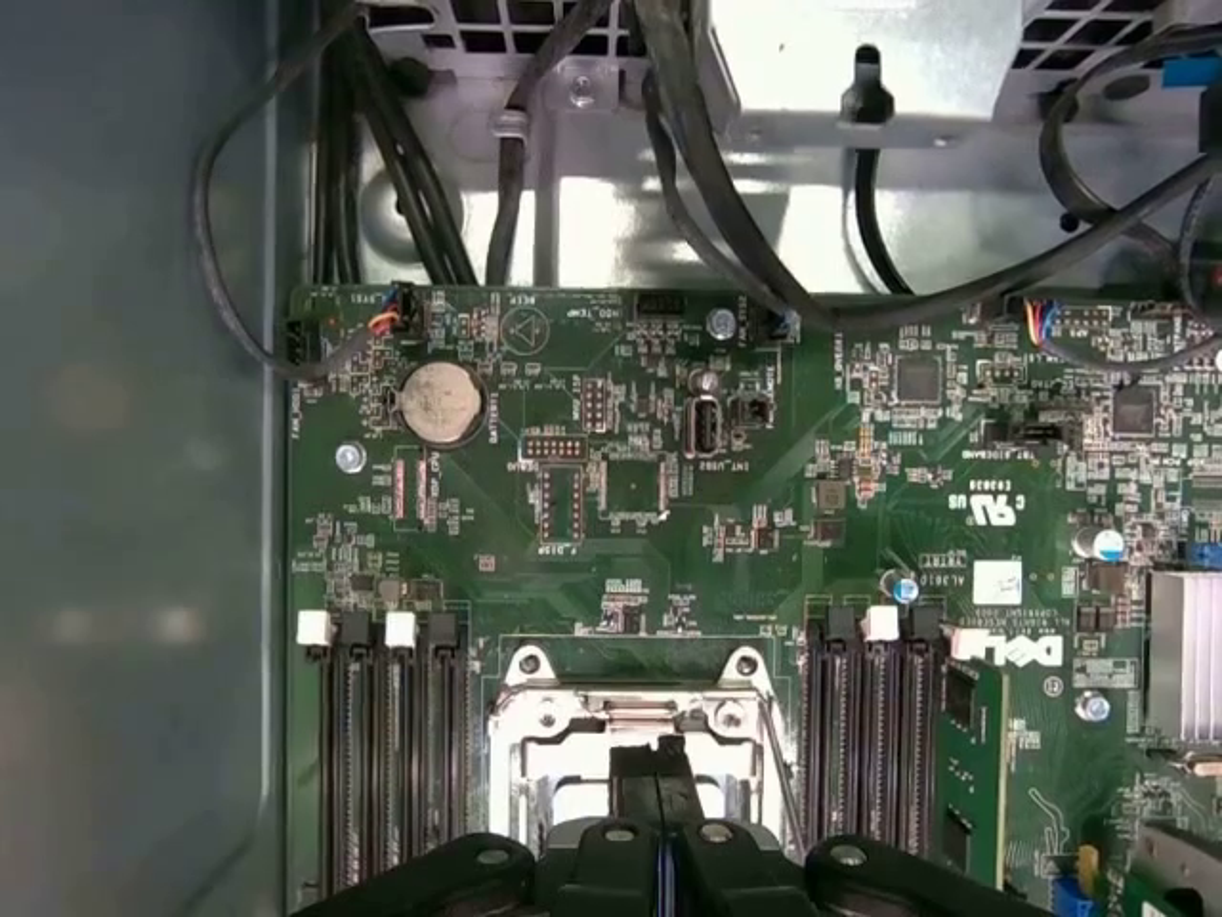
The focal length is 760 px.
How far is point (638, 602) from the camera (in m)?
0.196
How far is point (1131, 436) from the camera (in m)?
0.198
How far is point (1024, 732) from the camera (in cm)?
19.9
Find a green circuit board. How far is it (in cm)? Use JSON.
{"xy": [638, 486], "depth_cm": 19.5}
